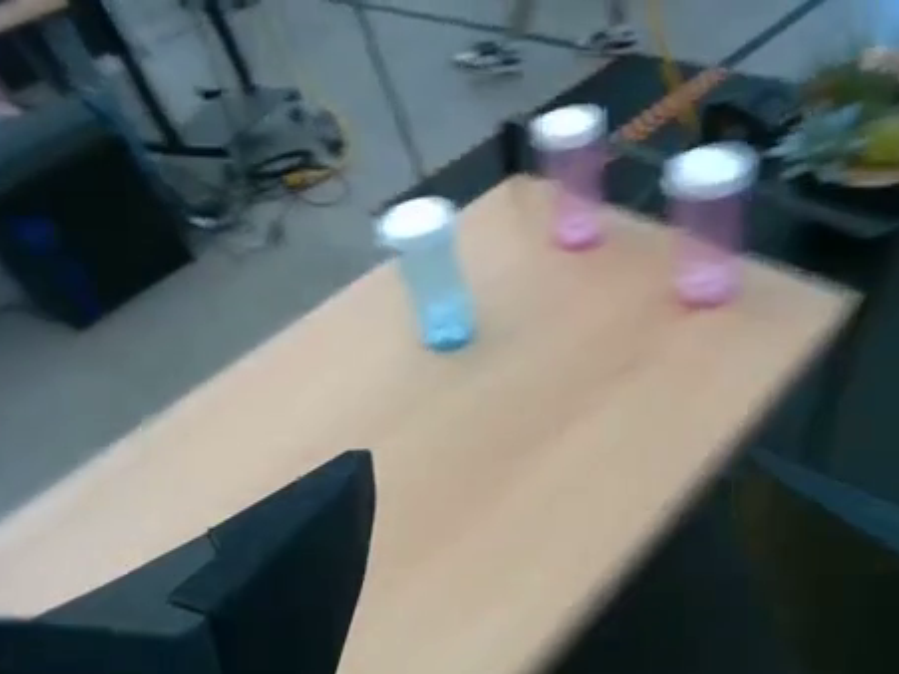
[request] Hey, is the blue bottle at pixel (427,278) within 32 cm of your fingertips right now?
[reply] Yes
